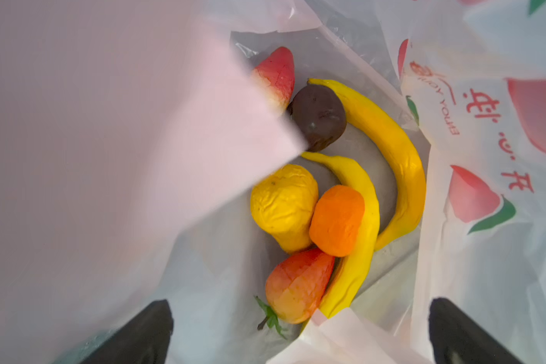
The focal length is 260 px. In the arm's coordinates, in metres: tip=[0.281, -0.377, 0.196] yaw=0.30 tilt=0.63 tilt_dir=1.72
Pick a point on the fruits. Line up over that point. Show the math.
Fruits: at (336, 221)
Spot straight below the gripper: (270, 250)
Error right in the picture ≈ 0.052 m
Error up in the picture ≈ 0.029 m
Picture right, in the arm's axes = (cos(yaw), sin(yaw)) = (cos(0.30), sin(0.30)) = (0.955, 0.296)
Picture up, in the arm's axes = (-sin(yaw), cos(yaw)) = (-0.296, 0.955)
Move = error right × picture right + error up × picture up = 0.052 × (0.955, 0.296) + 0.029 × (-0.296, 0.955) = (0.041, 0.043) m
Goal = tip + move = (0.281, -0.377) + (0.041, 0.043) = (0.322, -0.334) m
Distance to move = √(0.041² + 0.043²) = 0.059 m
Lined up already (within 0.02 m)? 0.059 ≥ 0.02, so no
